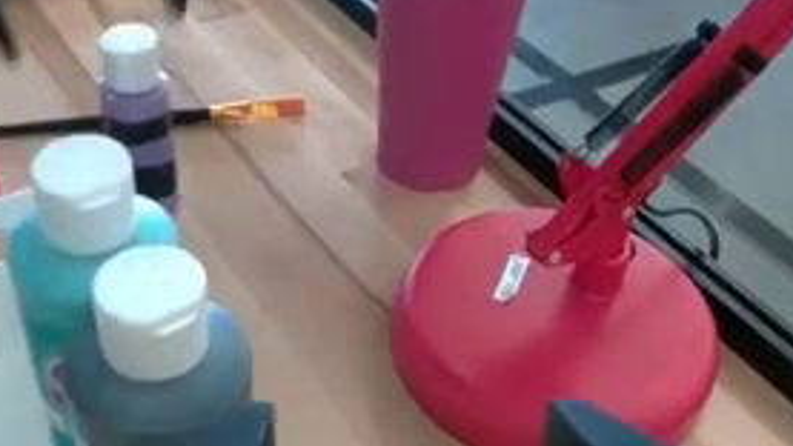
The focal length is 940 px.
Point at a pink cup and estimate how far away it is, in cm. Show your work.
Location: (439, 55)
Opposite edges: (379, 52), (508, 52)
Size in pixels = 508 - 379 = 129 px
True size ≈ 6.4 cm
Depth = focal length · true size / size in pixels = 940 · 6.4 / 129 = 46.6 cm
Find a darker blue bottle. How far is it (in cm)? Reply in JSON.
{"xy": [161, 367], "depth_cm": 22.6}
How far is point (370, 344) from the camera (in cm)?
43.7
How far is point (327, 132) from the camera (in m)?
0.55
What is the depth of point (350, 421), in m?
0.40
